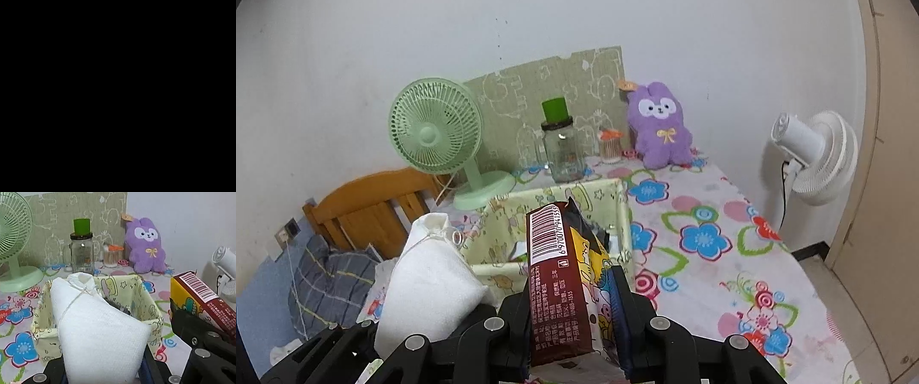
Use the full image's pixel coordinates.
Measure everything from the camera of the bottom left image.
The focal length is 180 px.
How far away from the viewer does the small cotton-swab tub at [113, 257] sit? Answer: Approximately 649 millimeters.
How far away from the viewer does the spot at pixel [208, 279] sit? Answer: Approximately 939 millimeters.
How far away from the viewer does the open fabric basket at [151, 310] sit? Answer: Approximately 294 millimeters.
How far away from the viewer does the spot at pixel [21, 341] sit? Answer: Approximately 330 millimeters.
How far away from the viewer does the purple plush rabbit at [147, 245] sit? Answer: Approximately 618 millimeters.
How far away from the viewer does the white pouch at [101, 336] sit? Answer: Approximately 93 millimeters.
